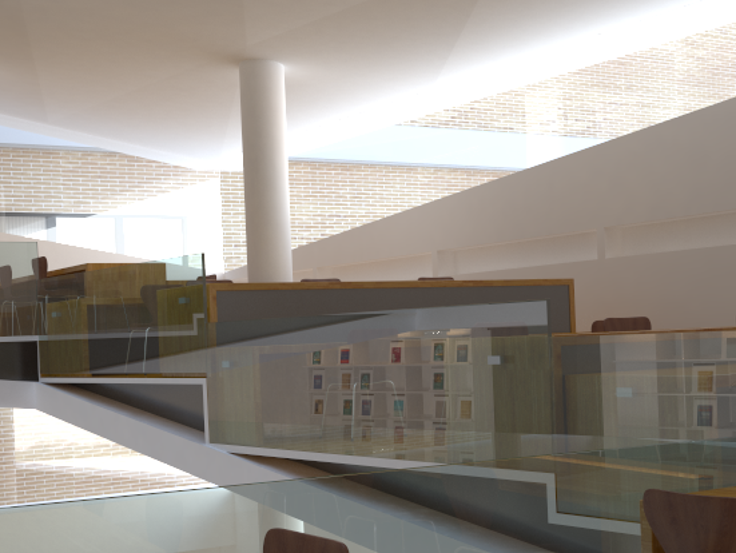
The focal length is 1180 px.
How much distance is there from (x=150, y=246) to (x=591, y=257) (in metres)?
6.65

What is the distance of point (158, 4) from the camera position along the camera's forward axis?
9.70 meters

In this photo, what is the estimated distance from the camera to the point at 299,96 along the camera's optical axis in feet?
40.8

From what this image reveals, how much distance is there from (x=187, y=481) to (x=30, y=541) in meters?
12.5

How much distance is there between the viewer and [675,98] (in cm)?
972

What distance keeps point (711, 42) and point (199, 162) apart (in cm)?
792

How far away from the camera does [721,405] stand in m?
4.65

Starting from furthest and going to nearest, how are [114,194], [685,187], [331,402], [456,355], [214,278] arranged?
[114,194] → [214,278] → [685,187] → [331,402] → [456,355]

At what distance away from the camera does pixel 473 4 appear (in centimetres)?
939

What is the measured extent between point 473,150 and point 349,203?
7.02ft

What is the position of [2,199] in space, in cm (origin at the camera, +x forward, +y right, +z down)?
(1411, -444, -94)

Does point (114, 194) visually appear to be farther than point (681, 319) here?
Yes

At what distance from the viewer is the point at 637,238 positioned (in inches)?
399

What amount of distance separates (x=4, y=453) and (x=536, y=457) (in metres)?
11.3

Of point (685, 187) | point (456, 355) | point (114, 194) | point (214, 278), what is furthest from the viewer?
point (114, 194)

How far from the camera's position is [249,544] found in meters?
3.34

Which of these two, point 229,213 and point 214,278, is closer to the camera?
point 214,278

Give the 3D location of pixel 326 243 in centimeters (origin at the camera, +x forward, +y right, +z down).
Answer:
(1355, -48, -37)

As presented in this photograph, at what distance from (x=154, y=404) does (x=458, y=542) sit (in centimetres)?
509

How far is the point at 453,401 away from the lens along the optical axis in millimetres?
5766

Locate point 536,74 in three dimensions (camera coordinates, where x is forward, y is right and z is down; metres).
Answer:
(10.98, 1.49, -1.81)

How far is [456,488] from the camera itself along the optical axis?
3.72 metres

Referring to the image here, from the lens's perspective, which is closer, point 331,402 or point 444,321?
point 444,321
